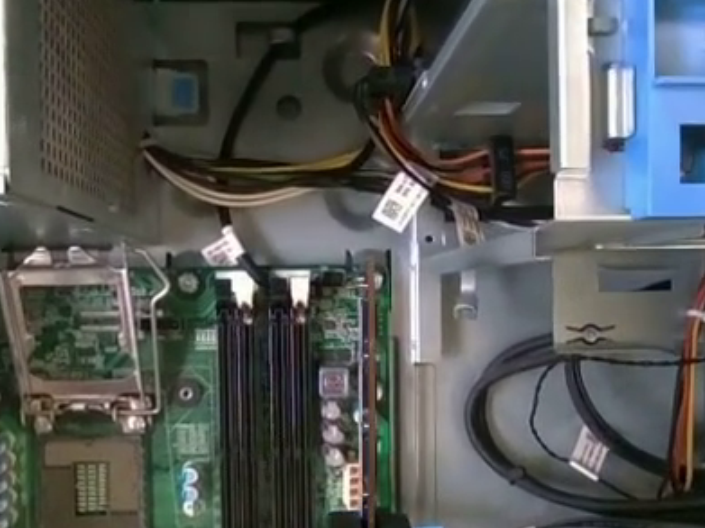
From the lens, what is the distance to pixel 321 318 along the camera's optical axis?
0.28m

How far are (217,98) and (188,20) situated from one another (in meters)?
0.03

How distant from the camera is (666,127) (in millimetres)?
133

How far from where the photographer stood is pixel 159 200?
11.17 inches

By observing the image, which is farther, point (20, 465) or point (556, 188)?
point (20, 465)

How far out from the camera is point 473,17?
6.10 inches

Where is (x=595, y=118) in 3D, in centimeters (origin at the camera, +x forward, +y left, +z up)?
(14.1, -4.6, 2.8)

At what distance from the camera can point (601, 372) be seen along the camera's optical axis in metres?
0.30

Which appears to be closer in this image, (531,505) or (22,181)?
(22,181)

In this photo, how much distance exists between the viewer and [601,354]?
9.64 inches

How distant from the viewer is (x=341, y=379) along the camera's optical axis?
10.72 inches

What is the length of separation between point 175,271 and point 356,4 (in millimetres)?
129

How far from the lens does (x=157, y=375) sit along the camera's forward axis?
26.4 cm

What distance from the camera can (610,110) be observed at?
0.457 ft

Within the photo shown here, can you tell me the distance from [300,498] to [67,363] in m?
0.10

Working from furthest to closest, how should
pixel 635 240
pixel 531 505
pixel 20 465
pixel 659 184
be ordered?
pixel 531 505 > pixel 20 465 > pixel 635 240 > pixel 659 184

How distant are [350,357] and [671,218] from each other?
6.34 inches

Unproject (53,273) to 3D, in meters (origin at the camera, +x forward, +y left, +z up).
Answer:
(0.247, 0.106, -0.003)

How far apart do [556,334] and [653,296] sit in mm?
36

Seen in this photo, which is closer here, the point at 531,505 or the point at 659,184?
the point at 659,184

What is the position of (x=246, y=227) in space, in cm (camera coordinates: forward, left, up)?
(28.7, 4.3, 1.4)

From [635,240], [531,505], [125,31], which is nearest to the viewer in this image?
[635,240]

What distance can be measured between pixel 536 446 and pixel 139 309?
6.75 inches
